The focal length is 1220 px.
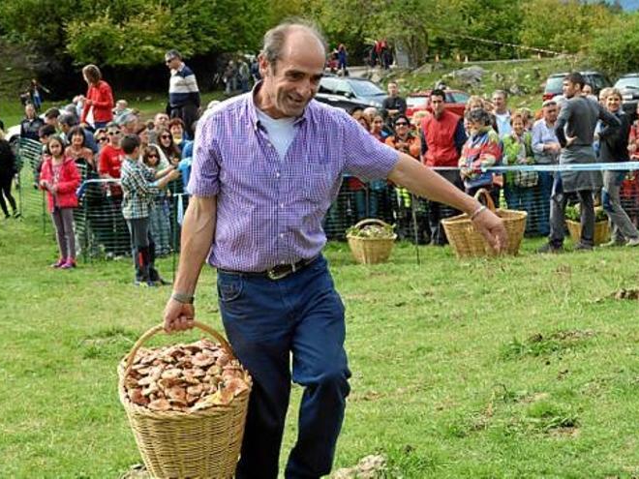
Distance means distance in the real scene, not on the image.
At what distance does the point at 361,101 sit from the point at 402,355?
24.0m

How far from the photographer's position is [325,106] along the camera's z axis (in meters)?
5.64

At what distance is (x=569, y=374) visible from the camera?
8.10m

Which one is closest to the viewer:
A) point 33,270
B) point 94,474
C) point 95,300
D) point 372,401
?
point 94,474

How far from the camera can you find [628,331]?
30.3 ft

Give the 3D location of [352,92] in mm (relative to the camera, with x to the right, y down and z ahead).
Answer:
(930, -4096, 34050)

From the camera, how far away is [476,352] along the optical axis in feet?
29.9

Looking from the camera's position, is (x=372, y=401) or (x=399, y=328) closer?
(x=372, y=401)

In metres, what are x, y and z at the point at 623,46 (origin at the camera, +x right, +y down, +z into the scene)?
(11.52, -7.29, 46.05)

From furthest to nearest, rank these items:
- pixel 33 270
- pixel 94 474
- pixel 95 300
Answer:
1. pixel 33 270
2. pixel 95 300
3. pixel 94 474

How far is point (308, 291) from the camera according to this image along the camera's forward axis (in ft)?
18.0

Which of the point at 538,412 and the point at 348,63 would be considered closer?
the point at 538,412

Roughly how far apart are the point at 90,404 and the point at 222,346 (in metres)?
3.03

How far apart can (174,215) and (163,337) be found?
5.86 m

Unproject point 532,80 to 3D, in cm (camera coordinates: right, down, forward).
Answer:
(805, -601, 4617)

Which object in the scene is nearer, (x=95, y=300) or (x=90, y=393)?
(x=90, y=393)

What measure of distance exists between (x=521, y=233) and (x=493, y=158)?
1.08 m

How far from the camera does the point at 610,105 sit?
48.8 feet

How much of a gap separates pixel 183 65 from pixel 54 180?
5.28 metres

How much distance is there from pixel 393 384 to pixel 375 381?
18 centimetres

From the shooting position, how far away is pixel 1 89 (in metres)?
51.0

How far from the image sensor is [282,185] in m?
5.35

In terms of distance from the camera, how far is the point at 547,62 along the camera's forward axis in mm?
48517
